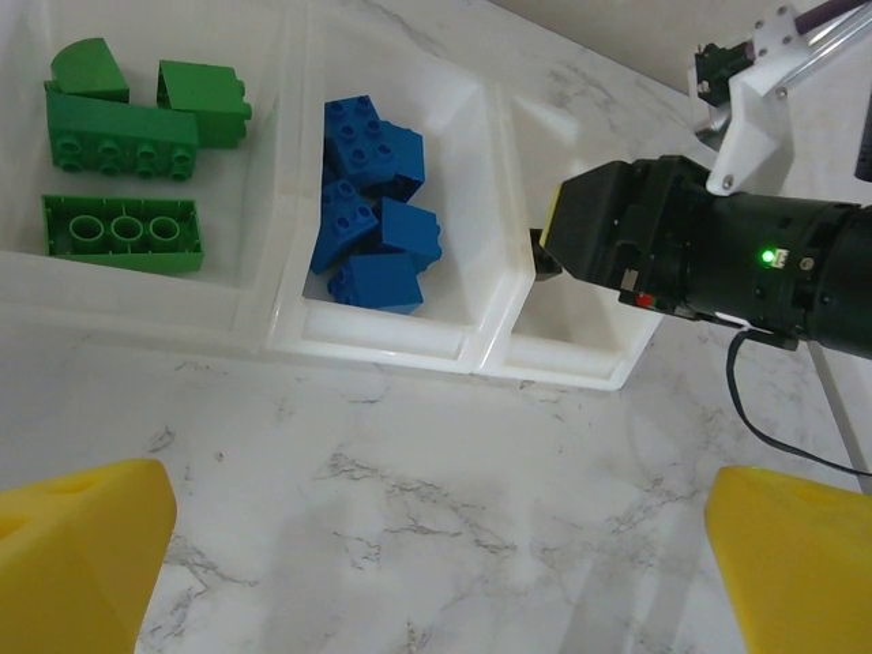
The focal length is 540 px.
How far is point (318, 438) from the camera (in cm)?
28.1
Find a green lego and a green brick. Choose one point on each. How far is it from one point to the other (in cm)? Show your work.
Green lego: at (134, 235), depth ≈ 25.5 cm
Green brick: at (113, 139), depth ≈ 25.2 cm
Gap in the image plane ≈ 4.6 cm
Depth gap = 25.5 − 25.2 = 0.3 cm
Straight-line distance = √(gap in the image plane² + depth gap²) = √(4.6² + 0.3²) = 4.6 cm
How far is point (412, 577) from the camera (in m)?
0.279
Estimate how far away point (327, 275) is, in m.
0.312
